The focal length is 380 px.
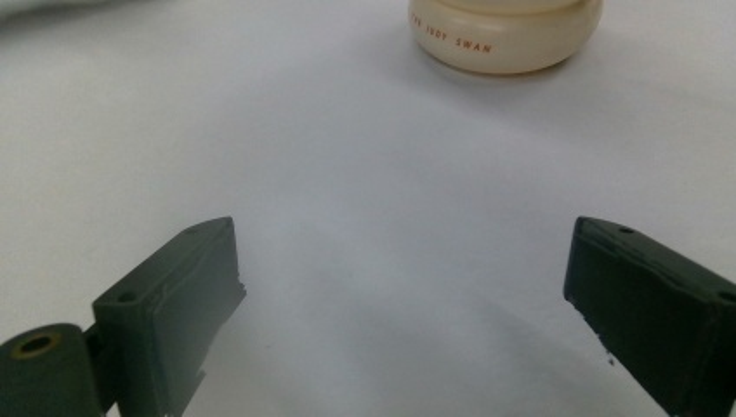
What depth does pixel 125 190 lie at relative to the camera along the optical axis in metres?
0.17

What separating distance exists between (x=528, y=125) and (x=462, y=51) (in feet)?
0.17

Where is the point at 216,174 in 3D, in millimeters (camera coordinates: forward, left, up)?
(176, 70, 16)

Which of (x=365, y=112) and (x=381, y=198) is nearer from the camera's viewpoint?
(x=381, y=198)

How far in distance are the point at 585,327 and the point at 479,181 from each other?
0.07 meters

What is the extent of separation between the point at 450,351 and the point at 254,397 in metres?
0.06

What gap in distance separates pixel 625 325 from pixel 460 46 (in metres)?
0.16

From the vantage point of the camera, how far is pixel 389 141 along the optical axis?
0.18 metres

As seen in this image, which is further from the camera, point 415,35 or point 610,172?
point 415,35

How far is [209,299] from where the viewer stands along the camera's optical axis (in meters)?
0.08

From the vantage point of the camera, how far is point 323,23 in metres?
0.26

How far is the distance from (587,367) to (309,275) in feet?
0.31

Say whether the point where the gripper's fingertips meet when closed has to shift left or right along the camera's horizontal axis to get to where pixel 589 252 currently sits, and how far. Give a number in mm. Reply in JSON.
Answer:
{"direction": "right", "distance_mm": 42}

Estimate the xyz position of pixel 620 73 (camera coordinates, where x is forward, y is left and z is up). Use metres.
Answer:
(0.195, -0.133, 0.071)

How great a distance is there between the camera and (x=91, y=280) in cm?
14.6

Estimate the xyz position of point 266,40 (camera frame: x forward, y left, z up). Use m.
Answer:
(0.248, 0.066, 0.111)

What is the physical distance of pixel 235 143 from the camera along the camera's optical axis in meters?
0.19

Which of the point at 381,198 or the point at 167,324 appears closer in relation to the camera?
the point at 167,324

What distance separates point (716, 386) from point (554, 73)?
0.18 metres

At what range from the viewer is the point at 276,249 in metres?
0.15

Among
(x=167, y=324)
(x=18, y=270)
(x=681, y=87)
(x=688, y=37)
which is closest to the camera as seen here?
(x=167, y=324)

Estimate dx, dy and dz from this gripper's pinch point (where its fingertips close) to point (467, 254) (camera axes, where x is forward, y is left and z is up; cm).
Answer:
(2.6, -2.8, -0.8)

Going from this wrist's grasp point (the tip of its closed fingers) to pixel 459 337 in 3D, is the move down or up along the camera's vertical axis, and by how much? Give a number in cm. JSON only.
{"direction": "down", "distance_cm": 3.3}

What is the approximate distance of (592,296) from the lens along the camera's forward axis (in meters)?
0.09

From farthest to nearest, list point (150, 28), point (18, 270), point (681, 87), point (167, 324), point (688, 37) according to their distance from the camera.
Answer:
point (150, 28), point (688, 37), point (681, 87), point (18, 270), point (167, 324)

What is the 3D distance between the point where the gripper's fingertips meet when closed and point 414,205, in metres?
0.04

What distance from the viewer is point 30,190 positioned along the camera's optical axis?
0.18 m
